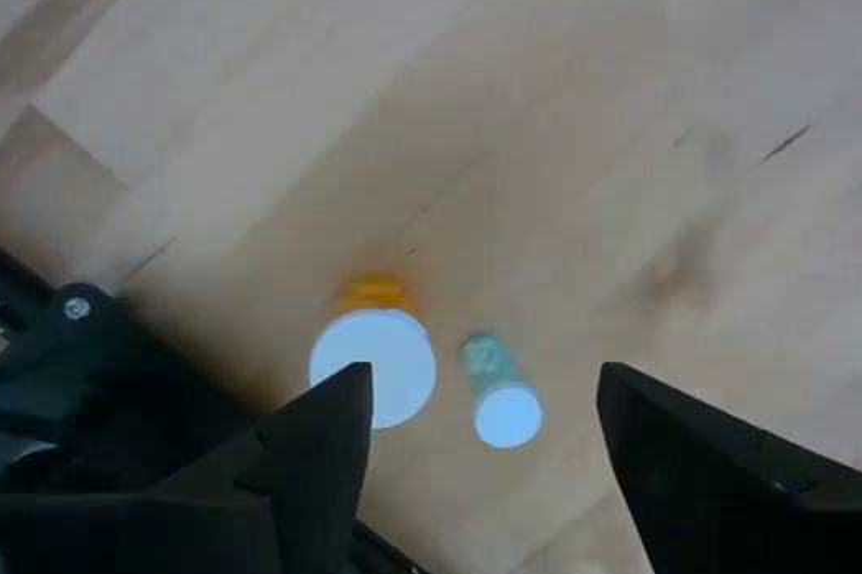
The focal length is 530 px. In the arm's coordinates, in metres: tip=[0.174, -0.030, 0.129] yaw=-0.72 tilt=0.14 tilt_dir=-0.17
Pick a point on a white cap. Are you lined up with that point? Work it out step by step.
White cap: pixel (377, 337)
Spot straight below the gripper: (420, 252)
Offset right in the picture ≈ -0.021 m
Offset up in the picture ≈ -0.018 m
Picture right, in the arm's axes = (cos(yaw), sin(yaw)) = (cos(-0.72), sin(-0.72)) = (0.752, -0.659)
Picture up, in the arm's axes = (-sin(yaw), cos(yaw)) = (0.659, 0.752)
Move = offset right × picture right + offset up × picture up = -0.021 × (0.752, -0.659) + (-0.018) × (0.659, 0.752) = (-0.028, 0.000) m
Target = tip + move = (0.174, -0.030) + (-0.028, 0.000) = (0.146, -0.030) m
Length of the move = √((-0.028)² + 0.000²) = 0.028 m
Lined up (within 0.02 m)? 0.028 ≥ 0.02, so no
